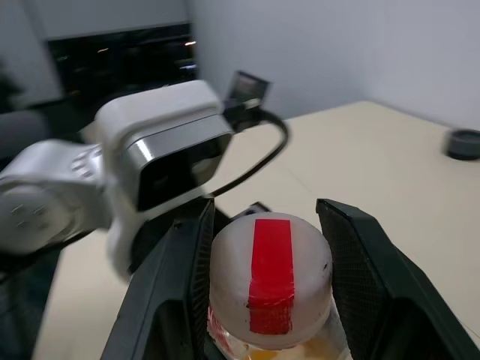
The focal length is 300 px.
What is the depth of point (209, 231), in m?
0.090
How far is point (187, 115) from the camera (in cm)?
11.3
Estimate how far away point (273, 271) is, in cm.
7.8
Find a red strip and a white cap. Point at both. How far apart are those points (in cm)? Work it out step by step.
Red strip: pixel (272, 286), depth ≈ 7.4 cm
White cap: pixel (271, 262), depth ≈ 8.0 cm
Difference in the image plane ≈ 0.5 cm
Depth difference = 8.0 - 7.4 = 0.6 cm
Straight-line distance = √(difference in the image plane² + depth difference²) = √(0.5² + 0.6²) = 0.8 cm
